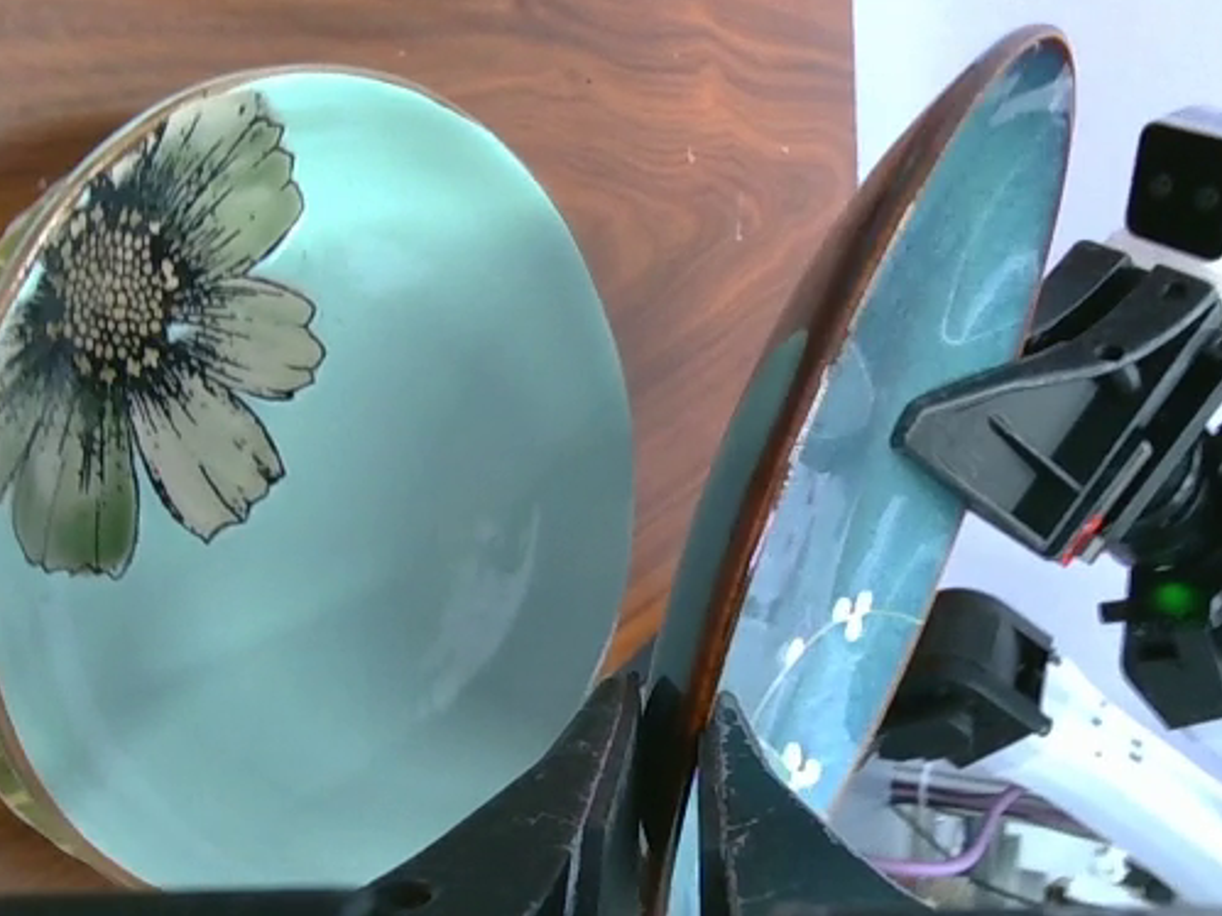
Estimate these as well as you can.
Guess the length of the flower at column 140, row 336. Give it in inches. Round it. about 4 in
